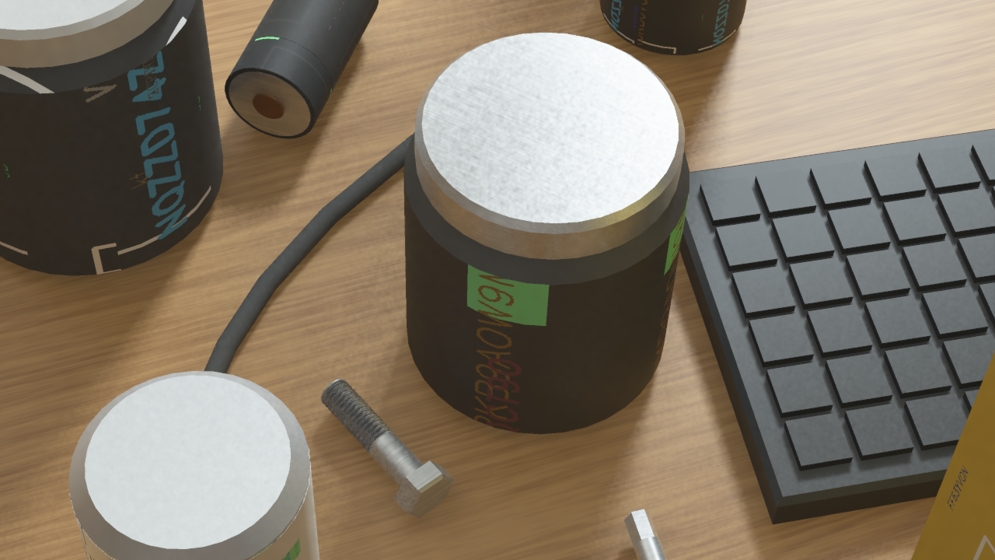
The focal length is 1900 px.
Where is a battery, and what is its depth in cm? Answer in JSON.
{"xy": [295, 63], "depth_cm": 63.5}
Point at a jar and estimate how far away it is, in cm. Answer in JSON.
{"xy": [542, 230], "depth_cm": 50.6}
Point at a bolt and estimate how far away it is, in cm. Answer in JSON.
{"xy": [389, 451], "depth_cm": 56.5}
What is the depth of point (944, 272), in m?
0.606
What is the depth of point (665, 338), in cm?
59.7
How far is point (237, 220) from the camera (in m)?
0.633
